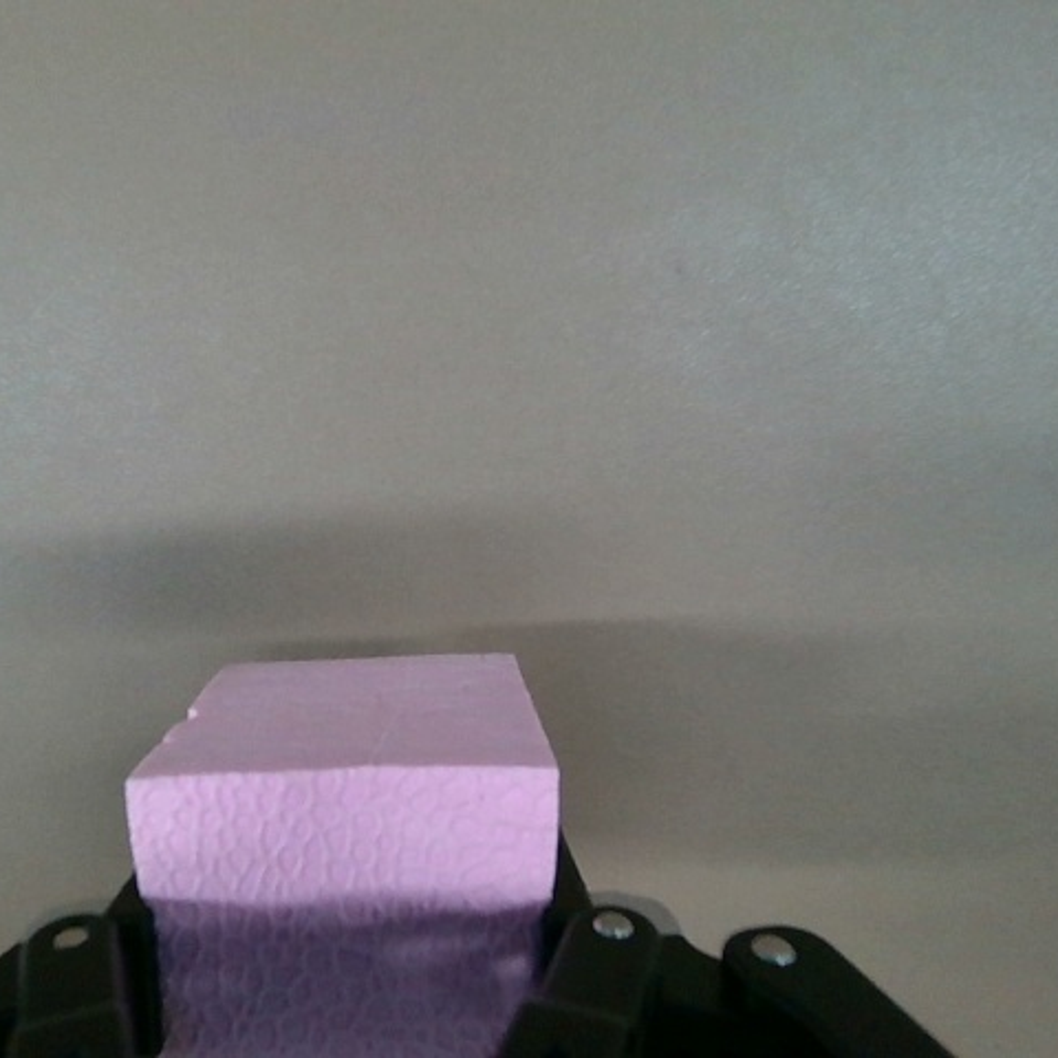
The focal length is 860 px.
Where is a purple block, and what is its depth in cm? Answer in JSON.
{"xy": [344, 821], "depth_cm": 11.2}
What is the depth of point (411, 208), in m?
0.23
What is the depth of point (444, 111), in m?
0.22
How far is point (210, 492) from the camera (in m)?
0.24
